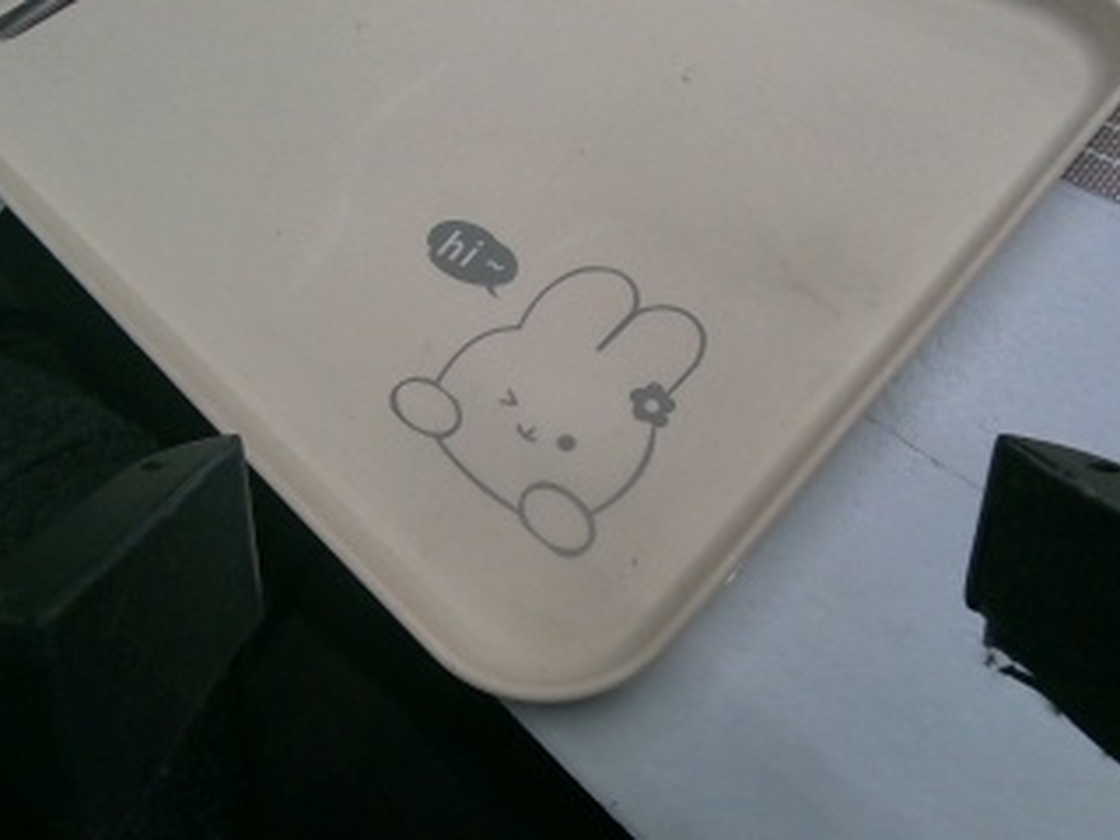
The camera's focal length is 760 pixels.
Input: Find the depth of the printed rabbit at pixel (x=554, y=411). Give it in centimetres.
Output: 19.7 cm
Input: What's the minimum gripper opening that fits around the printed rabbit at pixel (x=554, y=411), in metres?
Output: 0.067 m
